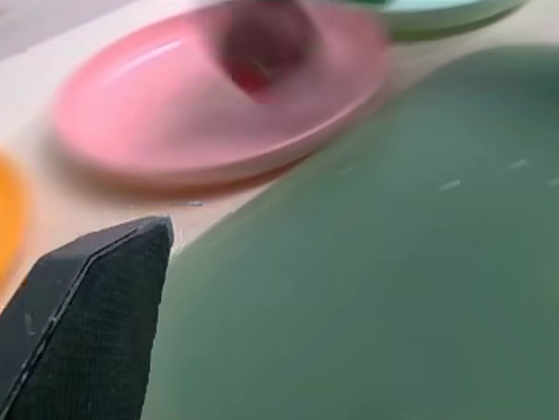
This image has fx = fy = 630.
[request] How far is the surface at (294, 66) from where the picture was taken?
(A) 83.9 centimeters (B) 39.2 centimeters
[reply] (B) 39.2 centimeters
[request] How far is the surface at (50, 288) from where the picture was taken?
(A) 3.9 centimeters (B) 2.0 centimeters (C) 7.3 centimeters
[reply] (C) 7.3 centimeters
[request] How far is the surface at (176, 75) from where the picture was taken?
(A) 27.6 centimeters (B) 41.4 centimeters
[reply] (B) 41.4 centimeters
[request] How far is the surface at (43, 160) from where the picture was taken?
(A) 23.5 centimeters (B) 14.9 centimeters (C) 37.2 centimeters
[reply] (C) 37.2 centimeters
[request] How far is the surface at (154, 221) from where the picture was taken?
(A) 9.9 centimeters (B) 4.1 centimeters (C) 6.3 centimeters (D) 15.5 centimeters
[reply] (A) 9.9 centimeters
